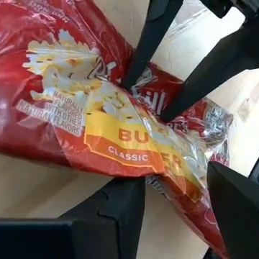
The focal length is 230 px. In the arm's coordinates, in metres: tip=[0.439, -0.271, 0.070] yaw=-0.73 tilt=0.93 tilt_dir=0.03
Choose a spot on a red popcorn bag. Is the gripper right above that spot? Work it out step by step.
Red popcorn bag: at (67, 94)
Spot straight below the gripper: (176, 172)
Error right in the image ≈ -0.048 m
Error up in the image ≈ 0.031 m
Image right, in the arm's axes = (cos(yaw), sin(yaw)) = (cos(-0.73), sin(-0.73)) = (0.745, -0.667)
Image up, in the arm's axes = (-sin(yaw), cos(yaw)) = (0.667, 0.745)
Move = error right × image right + error up × image up = -0.048 × (0.745, -0.667) + 0.031 × (0.667, 0.745) = (-0.015, 0.055) m
New position = tip + move = (0.439, -0.271) + (-0.015, 0.055) = (0.424, -0.216) m
Distance to move = √((-0.015)² + 0.055²) = 0.057 m
Lined up (within 0.02 m)? 0.057 ≥ 0.02, so no
